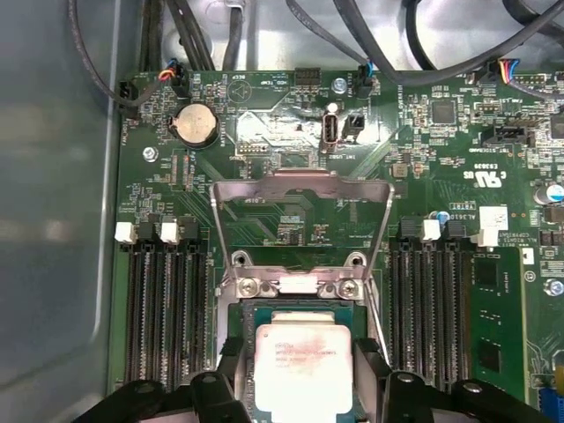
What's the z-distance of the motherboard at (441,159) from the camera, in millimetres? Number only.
171
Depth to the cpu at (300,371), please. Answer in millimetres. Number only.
151
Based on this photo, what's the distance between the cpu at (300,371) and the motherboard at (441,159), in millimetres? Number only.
120
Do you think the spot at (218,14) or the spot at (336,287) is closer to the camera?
spot at (336,287)
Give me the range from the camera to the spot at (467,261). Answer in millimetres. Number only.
158
